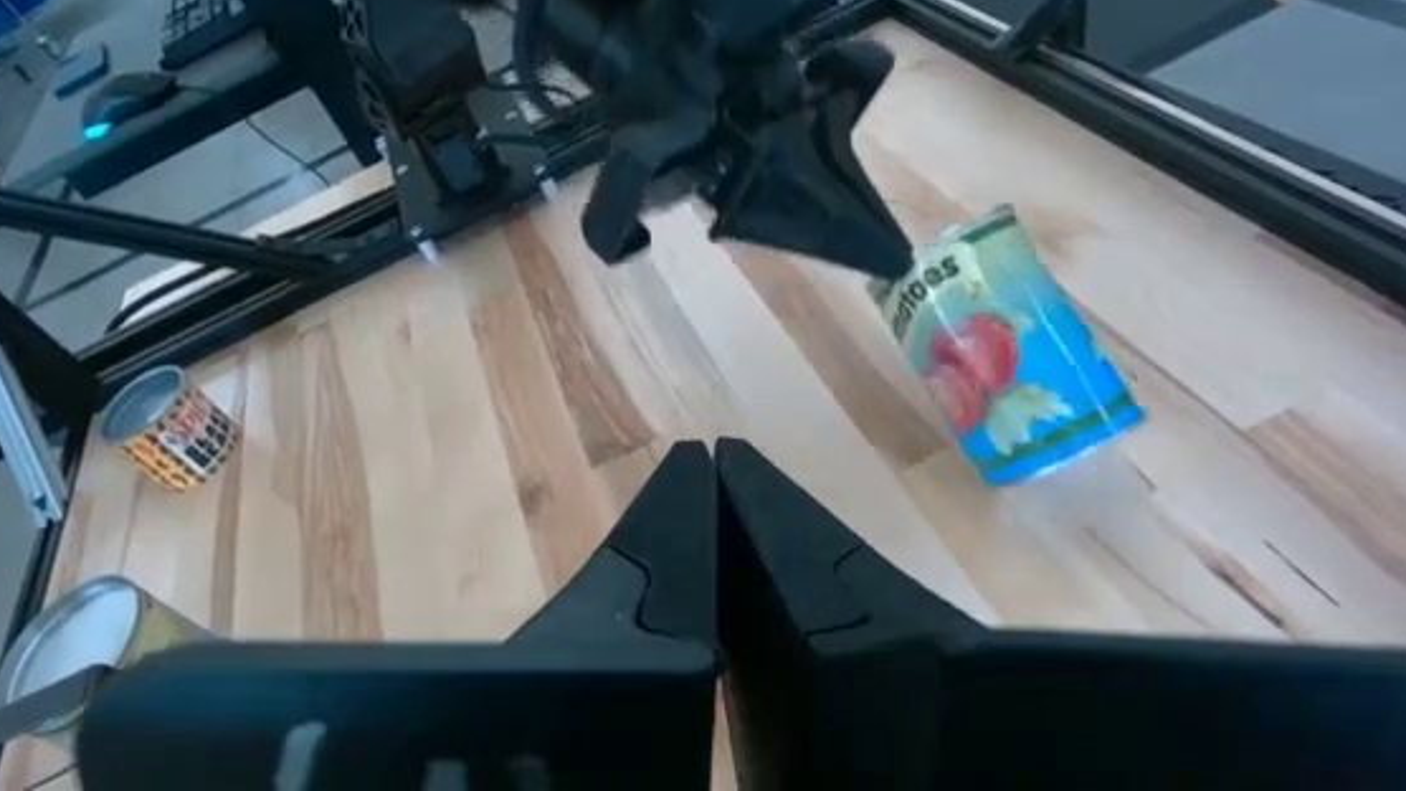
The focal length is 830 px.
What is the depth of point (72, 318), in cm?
278.0
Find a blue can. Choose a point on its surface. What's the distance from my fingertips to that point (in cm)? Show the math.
Where the fingertips would meet: at (699, 482), depth: about 10.9 cm
Blue can: at (1007, 358), depth: about 31.7 cm
Forward = object depth - fingertip depth = 31.7 - 10.9 = 20.8 cm
Right of the fingertips: about 13.9 cm
Down from the fingertips: about -1.2 cm
Distance = sqrt(forward^2 + right^2 + down^2) = sqrt(20.8^2 + 13.9^2 + (-1.2)^2) = 25.0 cm
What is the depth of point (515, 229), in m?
0.644
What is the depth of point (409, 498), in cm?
48.3
